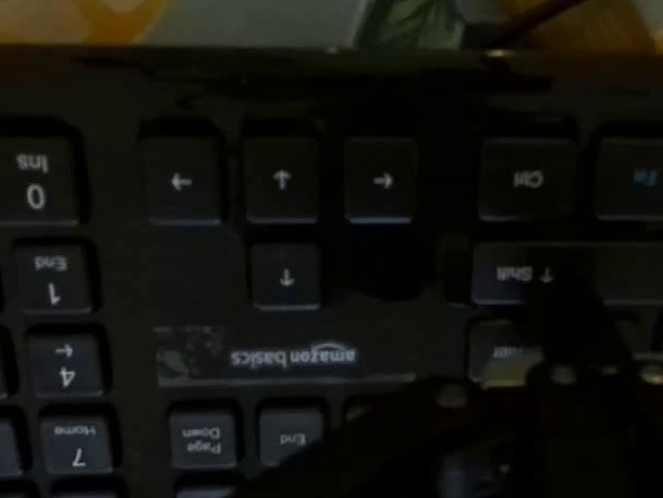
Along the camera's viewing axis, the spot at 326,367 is 0.176 m out.
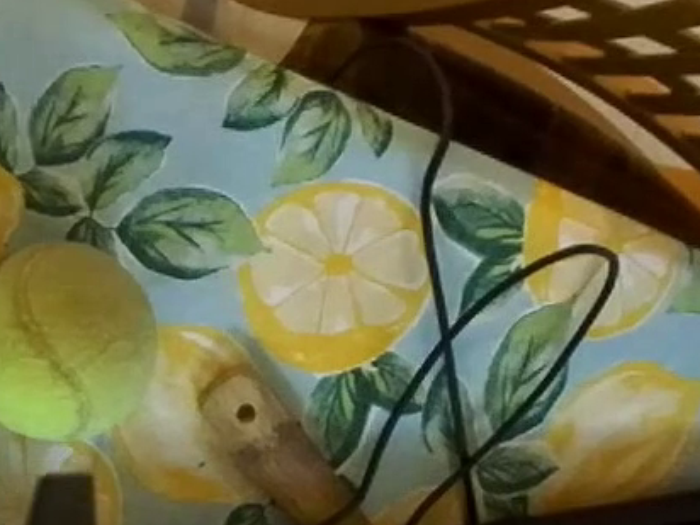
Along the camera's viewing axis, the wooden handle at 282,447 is 0.481 m out.
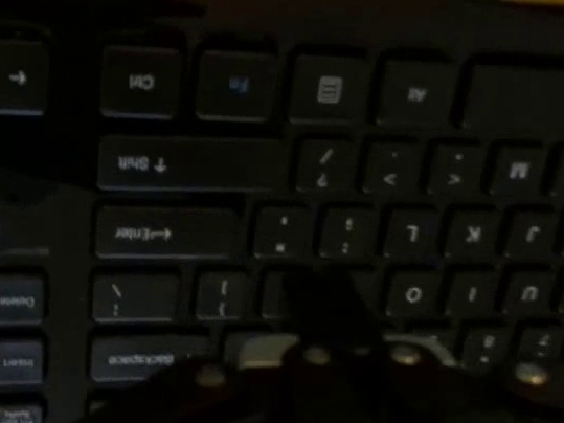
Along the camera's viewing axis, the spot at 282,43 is 0.195 m out.
